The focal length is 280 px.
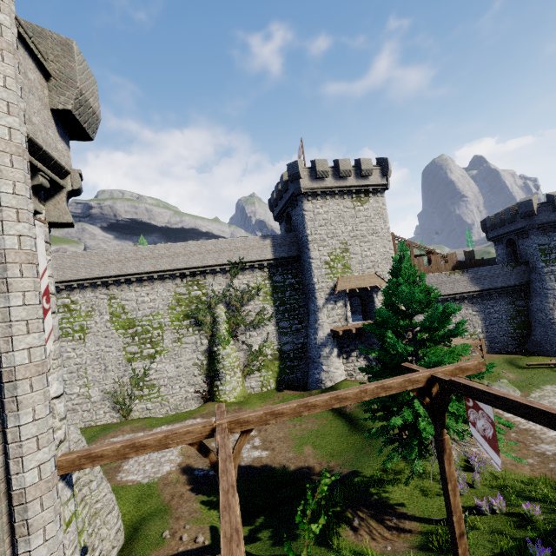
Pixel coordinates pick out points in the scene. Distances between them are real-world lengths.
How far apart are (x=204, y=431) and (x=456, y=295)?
34.0 m

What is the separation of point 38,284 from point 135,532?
1422cm

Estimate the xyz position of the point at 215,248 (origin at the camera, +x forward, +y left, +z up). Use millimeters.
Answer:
(28531, 6464, 2987)

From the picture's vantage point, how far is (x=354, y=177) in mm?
29391

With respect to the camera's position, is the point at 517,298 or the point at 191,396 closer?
the point at 191,396

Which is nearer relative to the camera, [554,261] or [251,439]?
[251,439]

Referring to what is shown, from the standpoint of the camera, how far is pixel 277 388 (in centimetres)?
2920

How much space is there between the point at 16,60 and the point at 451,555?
17556mm

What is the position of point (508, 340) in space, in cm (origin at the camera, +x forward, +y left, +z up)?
(3216, -2668, -718)

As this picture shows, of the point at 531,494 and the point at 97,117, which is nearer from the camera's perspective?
the point at 97,117

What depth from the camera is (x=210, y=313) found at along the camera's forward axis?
28172 mm

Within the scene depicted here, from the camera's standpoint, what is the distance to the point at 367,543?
34.1 feet

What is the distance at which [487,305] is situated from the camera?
32.4m

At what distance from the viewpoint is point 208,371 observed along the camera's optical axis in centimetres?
2781

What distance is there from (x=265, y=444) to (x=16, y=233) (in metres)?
19.6

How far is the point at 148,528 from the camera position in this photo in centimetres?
1270

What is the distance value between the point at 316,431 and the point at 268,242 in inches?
714

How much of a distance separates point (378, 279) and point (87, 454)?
27581mm

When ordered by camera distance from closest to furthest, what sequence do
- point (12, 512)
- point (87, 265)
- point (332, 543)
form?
point (12, 512) < point (332, 543) < point (87, 265)

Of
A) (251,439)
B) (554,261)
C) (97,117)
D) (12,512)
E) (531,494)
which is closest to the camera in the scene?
(12,512)

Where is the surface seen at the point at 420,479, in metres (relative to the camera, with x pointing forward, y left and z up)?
(13.49, -6.89, -9.76)

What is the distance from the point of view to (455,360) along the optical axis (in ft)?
37.4

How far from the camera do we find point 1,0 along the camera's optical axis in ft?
16.7
